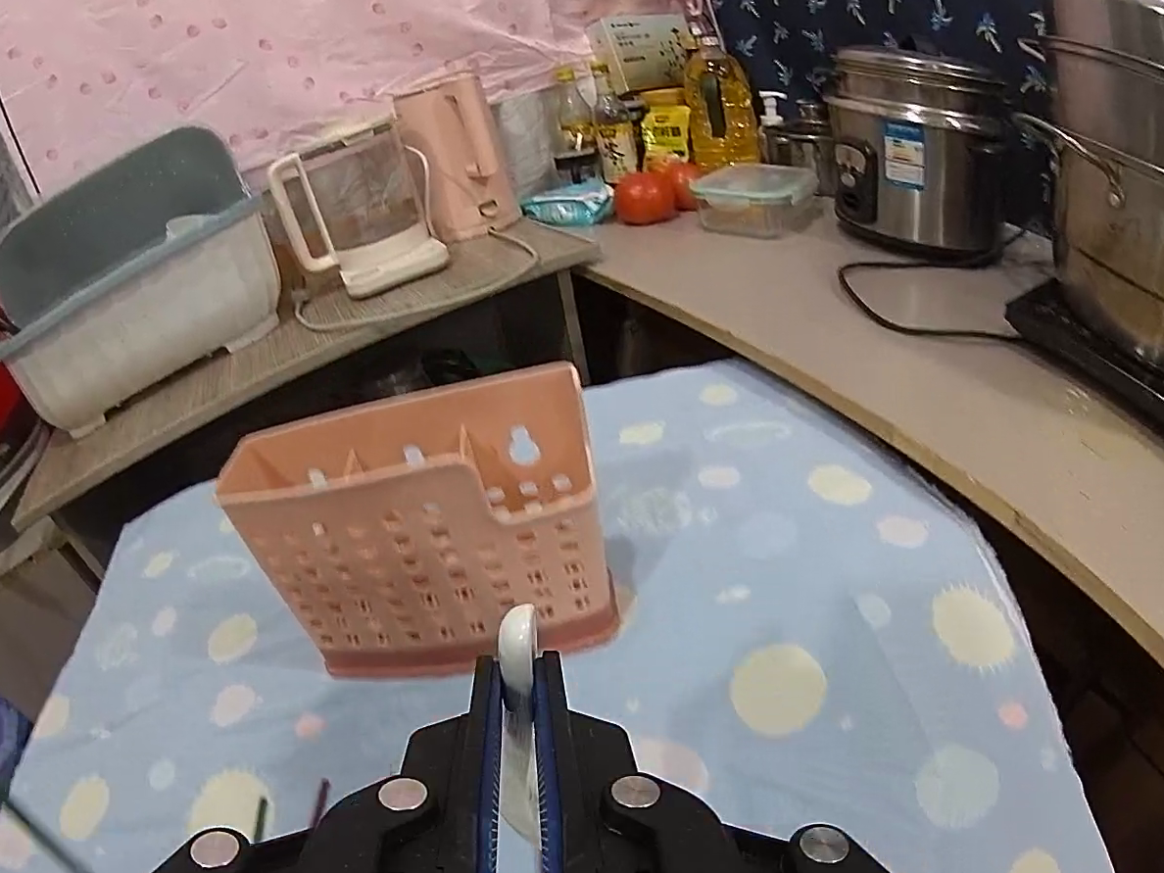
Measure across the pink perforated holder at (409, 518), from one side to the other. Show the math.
True span ≈ 16.2 cm
Edges: (389, 399), (441, 674)
Span in the image = √((441 − 389)² + (674 − 399)²) = 280 px
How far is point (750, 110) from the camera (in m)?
0.735
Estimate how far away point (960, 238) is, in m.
0.525
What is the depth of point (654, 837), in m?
0.065
